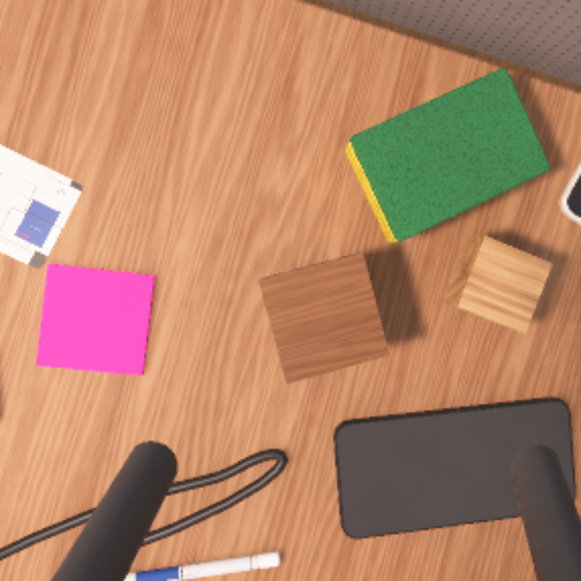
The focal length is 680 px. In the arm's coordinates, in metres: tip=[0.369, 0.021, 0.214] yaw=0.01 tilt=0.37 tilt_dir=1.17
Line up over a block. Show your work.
Block: pixel (324, 317)
Where the gripper would land: (311, 332)
Offset right in the picture ≈ 0.006 m
Offset up in the picture ≈ 0.007 m
Picture right, in the arm's axes = (cos(yaw), sin(yaw)) = (cos(0.01), sin(0.01)) = (1.000, 0.010)
Picture up, in the arm's axes = (-sin(yaw), cos(yaw)) = (-0.010, 1.000)
Move = offset right × picture right + offset up × picture up = 0.006 × (1.000, 0.010) + 0.007 × (-0.010, 1.000) = (0.006, 0.007) m
New position = tip + move = (0.369, 0.021) + (0.006, 0.007) = (0.375, 0.028) m
Length of the move = √(0.006² + 0.007²) = 0.009 m
Already lined up (within 0.02 m)? 0.009 < 0.02, so yes
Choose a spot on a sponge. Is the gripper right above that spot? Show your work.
Sponge: pixel (447, 155)
Where the gripper would land: (311, 332)
Offset right in the picture ≈ 0.076 m
Offset up in the picture ≈ 0.097 m
Picture right, in the arm's axes = (cos(yaw), sin(yaw)) = (cos(0.01), sin(0.01)) = (1.000, 0.010)
Picture up, in the arm's axes = (-sin(yaw), cos(yaw)) = (-0.010, 1.000)
Move = offset right × picture right + offset up × picture up = 0.076 × (1.000, 0.010) + 0.097 × (-0.010, 1.000) = (0.075, 0.098) m
New position = tip + move = (0.369, 0.021) + (0.075, 0.098) = (0.444, 0.119) m
Length of the move = √(0.075² + 0.098²) = 0.123 m
Lined up (within 0.02 m)? 0.123 ≥ 0.02, so no
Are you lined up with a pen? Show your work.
Pen: pixel (202, 569)
Where the gripper would land: (311, 332)
Offset right in the picture ≈ -0.061 m
Offset up in the picture ≈ -0.143 m
Picture right, in the arm's axes = (cos(yaw), sin(yaw)) = (cos(0.01), sin(0.01)) = (1.000, 0.010)
Picture up, in the arm's axes = (-sin(yaw), cos(yaw)) = (-0.010, 1.000)
Move = offset right × picture right + offset up × picture up = -0.061 × (1.000, 0.010) + (-0.143) × (-0.010, 1.000) = (-0.060, -0.144) m
New position = tip + move = (0.369, 0.021) + (-0.060, -0.144) = (0.309, -0.123) m
Length of the move = √((-0.060)² + (-0.144)²) = 0.156 m
Lined up (within 0.02 m)? 0.156 ≥ 0.02, so no
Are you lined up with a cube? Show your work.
Cube: pixel (496, 283)
Where the gripper would land: (311, 332)
Offset right in the picture ≈ 0.103 m
Offset up in the picture ≈ 0.025 m
Picture right, in the arm's axes = (cos(yaw), sin(yaw)) = (cos(0.01), sin(0.01)) = (1.000, 0.010)
Picture up, in the arm's axes = (-sin(yaw), cos(yaw)) = (-0.010, 1.000)
Move = offset right × picture right + offset up × picture up = 0.103 × (1.000, 0.010) + 0.025 × (-0.010, 1.000) = (0.103, 0.026) m
New position = tip + move = (0.369, 0.021) + (0.103, 0.026) = (0.472, 0.047) m
Length of the move = √(0.103² + 0.026²) = 0.106 m
Lined up (within 0.02 m)? 0.106 ≥ 0.02, so no
